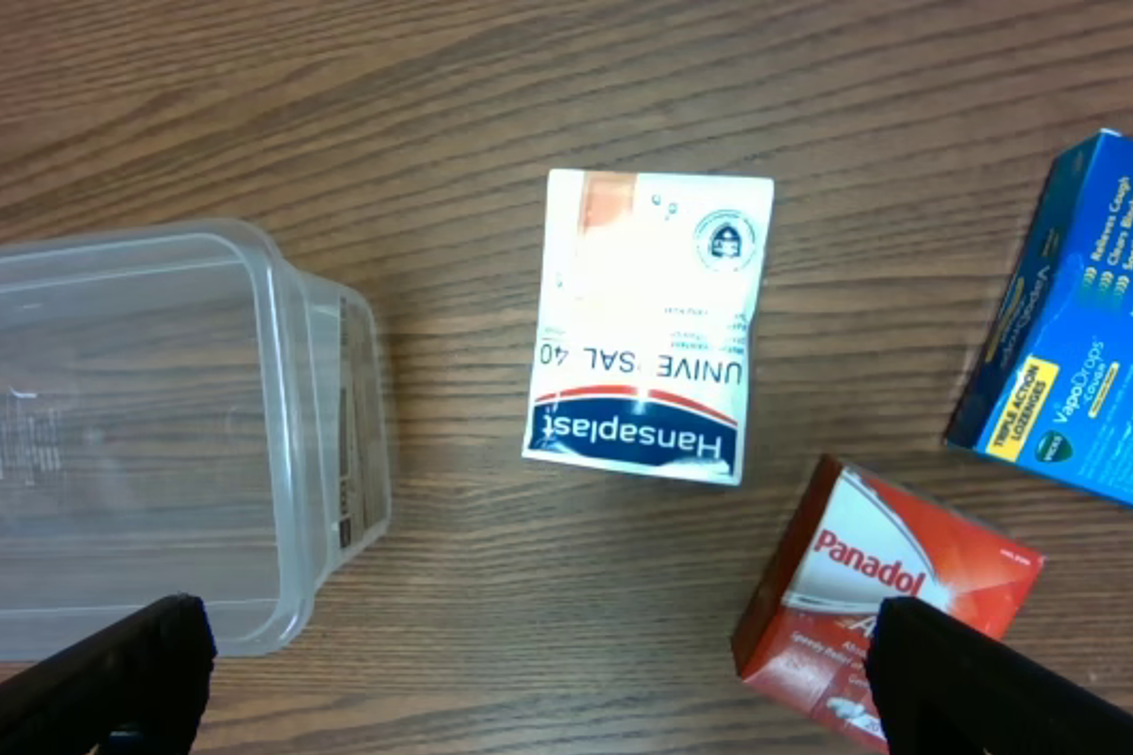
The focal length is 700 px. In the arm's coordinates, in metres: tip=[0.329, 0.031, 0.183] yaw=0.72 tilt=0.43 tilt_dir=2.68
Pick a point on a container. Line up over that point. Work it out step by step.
Container: at (135, 460)
Spot straight below the gripper: (606, 465)
Gap right in the picture ≈ -0.226 m
Gap up in the picture ≈ -0.012 m
Picture right, in the arm's axes = (cos(yaw), sin(yaw)) = (cos(0.72), sin(0.72)) = (0.752, 0.659)
Picture up, in the arm's axes = (-sin(yaw), cos(yaw)) = (-0.659, 0.752)
Move = gap right × picture right + gap up × picture up = -0.226 × (0.752, 0.659) + (-0.012) × (-0.659, 0.752) = (-0.162, -0.158) m
Goal = tip + move = (0.329, 0.031) + (-0.162, -0.158) = (0.167, -0.127) m
Distance to move = √((-0.162)² + (-0.158)²) = 0.226 m
Already lined up (within 0.02 m)? 0.226 ≥ 0.02, so no
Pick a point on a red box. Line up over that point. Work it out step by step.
Red box: at (875, 546)
Spot straight below the gripper: (606, 465)
Gap right in the picture ≈ 0.093 m
Gap up in the picture ≈ -0.026 m
Picture right, in the arm's axes = (cos(yaw), sin(yaw)) = (cos(0.72), sin(0.72)) = (0.752, 0.659)
Picture up, in the arm's axes = (-sin(yaw), cos(yaw)) = (-0.659, 0.752)
Move = gap right × picture right + gap up × picture up = 0.093 × (0.752, 0.659) + (-0.026) × (-0.659, 0.752) = (0.087, 0.042) m
Goal = tip + move = (0.329, 0.031) + (0.087, 0.042) = (0.416, 0.073) m
Distance to move = √(0.087² + 0.042²) = 0.097 m
Already lined up (within 0.02 m)? 0.097 ≥ 0.02, so no
